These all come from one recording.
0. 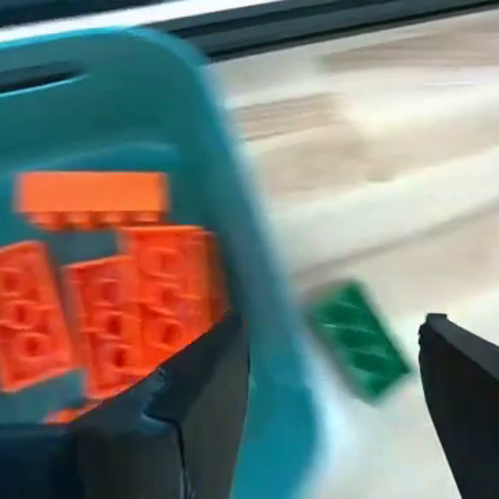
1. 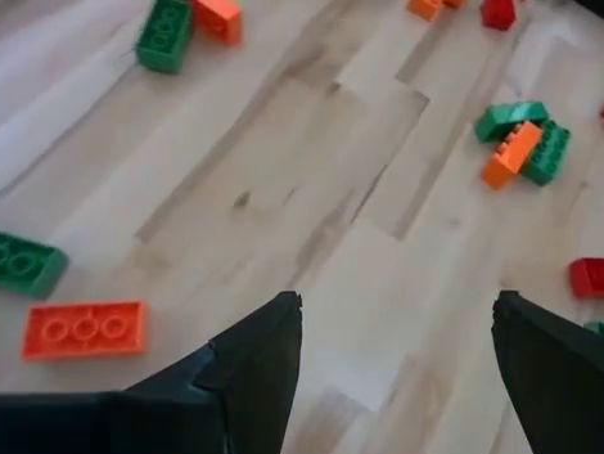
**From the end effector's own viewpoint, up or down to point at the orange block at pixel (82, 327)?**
Move the hand down.

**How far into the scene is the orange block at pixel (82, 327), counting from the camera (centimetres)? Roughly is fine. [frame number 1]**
26 cm from the camera.

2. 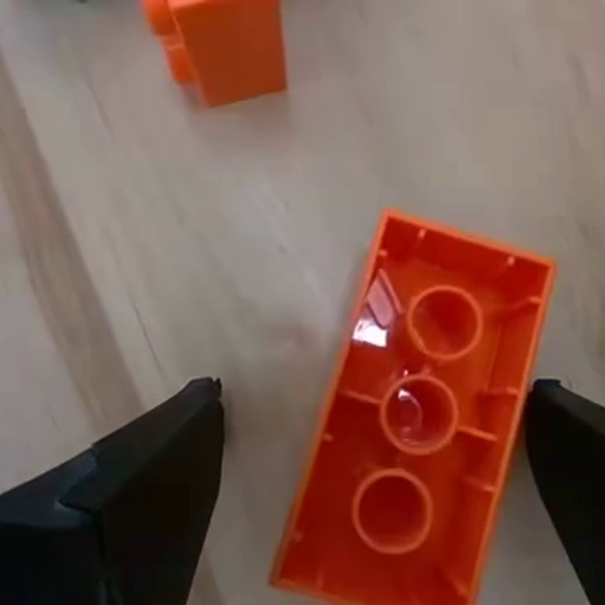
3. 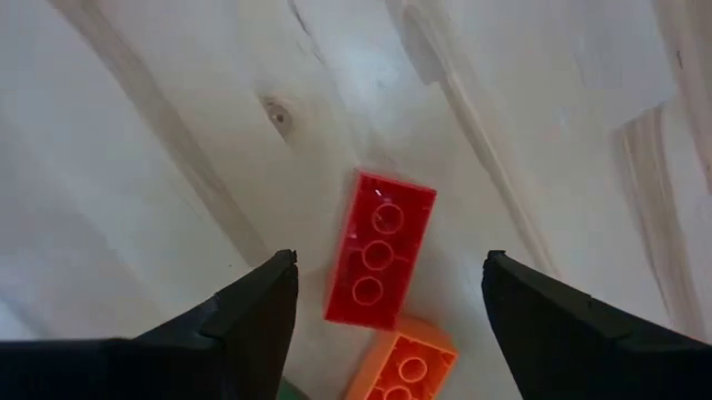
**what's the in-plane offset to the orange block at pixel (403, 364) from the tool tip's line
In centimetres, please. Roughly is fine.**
Adjust 1 cm right and 7 cm down.

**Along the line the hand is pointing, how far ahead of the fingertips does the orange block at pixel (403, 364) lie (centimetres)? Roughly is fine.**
3 cm.

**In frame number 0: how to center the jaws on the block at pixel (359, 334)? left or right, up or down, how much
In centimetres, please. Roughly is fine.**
Shift 2 cm right and 7 cm down.

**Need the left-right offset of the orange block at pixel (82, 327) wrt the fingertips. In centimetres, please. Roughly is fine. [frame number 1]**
Should be 18 cm left.

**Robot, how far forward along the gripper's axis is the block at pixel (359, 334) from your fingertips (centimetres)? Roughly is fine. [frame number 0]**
The block at pixel (359, 334): 12 cm.

